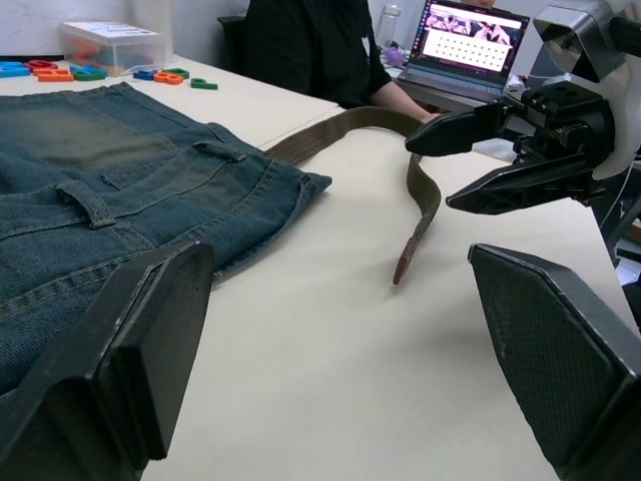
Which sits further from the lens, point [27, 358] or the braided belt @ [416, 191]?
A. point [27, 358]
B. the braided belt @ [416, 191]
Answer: B
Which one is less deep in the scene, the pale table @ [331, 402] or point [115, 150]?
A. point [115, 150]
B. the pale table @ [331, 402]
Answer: B
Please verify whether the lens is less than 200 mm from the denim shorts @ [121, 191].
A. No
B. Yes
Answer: A
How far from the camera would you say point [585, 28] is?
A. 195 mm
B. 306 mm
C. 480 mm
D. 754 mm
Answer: A
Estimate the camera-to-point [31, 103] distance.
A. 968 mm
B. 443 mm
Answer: B
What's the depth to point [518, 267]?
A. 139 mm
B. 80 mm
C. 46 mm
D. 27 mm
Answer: B
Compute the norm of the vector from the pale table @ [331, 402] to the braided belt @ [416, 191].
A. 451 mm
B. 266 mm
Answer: B
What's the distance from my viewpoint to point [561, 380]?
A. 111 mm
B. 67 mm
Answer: B
